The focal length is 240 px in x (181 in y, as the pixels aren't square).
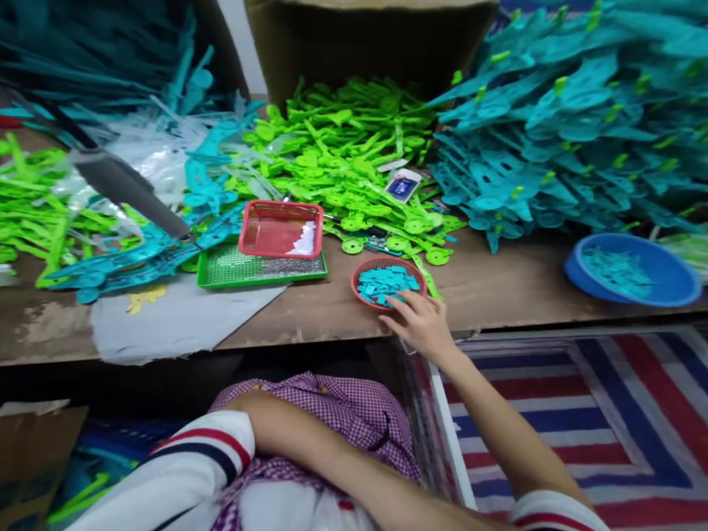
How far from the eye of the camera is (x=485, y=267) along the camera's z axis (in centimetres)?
54.8

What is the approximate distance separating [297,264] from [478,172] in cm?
43.0

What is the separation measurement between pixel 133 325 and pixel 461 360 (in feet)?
1.836

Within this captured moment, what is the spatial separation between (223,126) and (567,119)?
678 millimetres

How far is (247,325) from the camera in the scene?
41.5 cm

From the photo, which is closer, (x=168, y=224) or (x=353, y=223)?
(x=168, y=224)

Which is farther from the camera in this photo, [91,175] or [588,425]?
[588,425]

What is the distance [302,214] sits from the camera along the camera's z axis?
0.517 metres

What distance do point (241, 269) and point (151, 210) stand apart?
214mm

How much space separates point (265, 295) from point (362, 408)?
1.112 feet

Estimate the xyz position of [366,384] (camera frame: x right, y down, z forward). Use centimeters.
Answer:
(2.4, 32.1, 48.3)

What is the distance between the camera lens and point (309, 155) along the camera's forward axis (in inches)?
24.46

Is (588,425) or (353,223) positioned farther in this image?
(588,425)

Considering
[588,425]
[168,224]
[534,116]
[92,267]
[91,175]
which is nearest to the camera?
[91,175]

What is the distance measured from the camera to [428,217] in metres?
0.550

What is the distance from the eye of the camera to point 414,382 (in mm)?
905

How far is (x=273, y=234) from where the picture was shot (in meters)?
0.484

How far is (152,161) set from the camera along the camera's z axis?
0.506m

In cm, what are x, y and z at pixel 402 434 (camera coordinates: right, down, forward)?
(8.6, 40.5, 43.1)

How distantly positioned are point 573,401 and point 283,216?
4.953 feet

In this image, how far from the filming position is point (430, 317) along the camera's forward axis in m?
0.381

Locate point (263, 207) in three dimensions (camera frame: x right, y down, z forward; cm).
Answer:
(-19.1, -16.1, 49.1)

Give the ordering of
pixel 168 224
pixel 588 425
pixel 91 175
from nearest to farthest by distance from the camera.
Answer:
pixel 91 175 → pixel 168 224 → pixel 588 425
